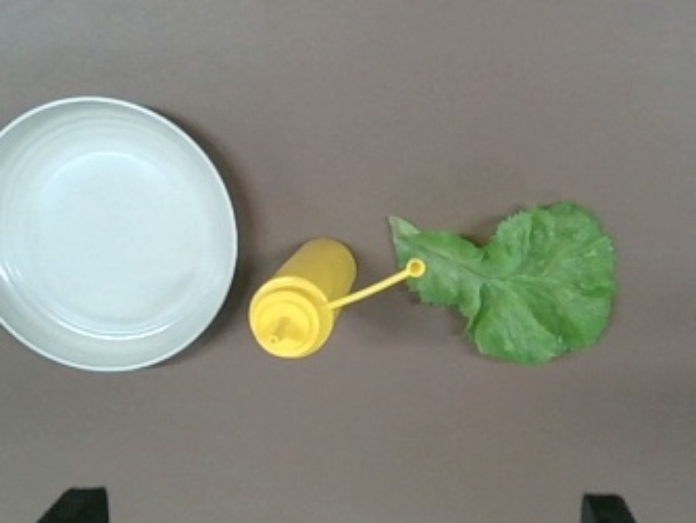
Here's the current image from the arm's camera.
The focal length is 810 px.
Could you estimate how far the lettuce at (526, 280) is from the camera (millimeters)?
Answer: around 565 millimeters
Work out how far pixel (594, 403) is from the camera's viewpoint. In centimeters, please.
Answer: around 59.7 centimeters
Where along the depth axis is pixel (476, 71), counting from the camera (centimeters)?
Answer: around 55.6 centimeters
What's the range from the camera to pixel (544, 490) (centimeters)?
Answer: around 61.5 centimeters
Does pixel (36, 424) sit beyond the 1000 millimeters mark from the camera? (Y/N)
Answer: N
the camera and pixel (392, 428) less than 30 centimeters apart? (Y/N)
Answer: N
